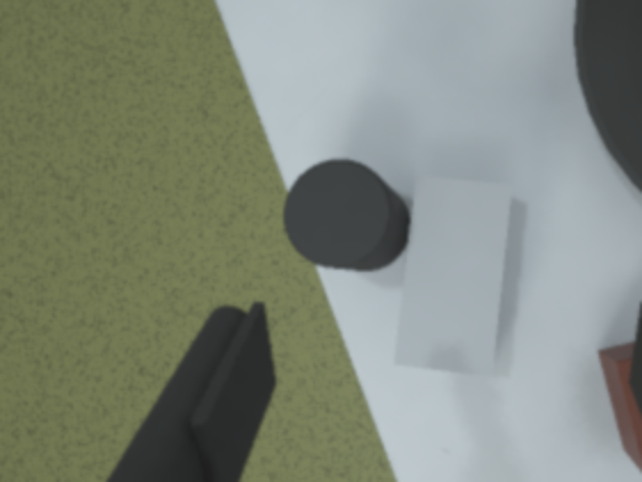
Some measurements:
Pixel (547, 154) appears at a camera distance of 20.9 centimetres.
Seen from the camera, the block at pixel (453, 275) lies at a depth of 19.2 centimetres.
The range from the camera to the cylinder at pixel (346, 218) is 18.3 centimetres.
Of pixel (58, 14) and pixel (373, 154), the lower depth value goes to pixel (373, 154).
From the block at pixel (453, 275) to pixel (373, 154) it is 5.9 centimetres.
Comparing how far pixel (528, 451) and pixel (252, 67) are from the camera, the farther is pixel (252, 67).
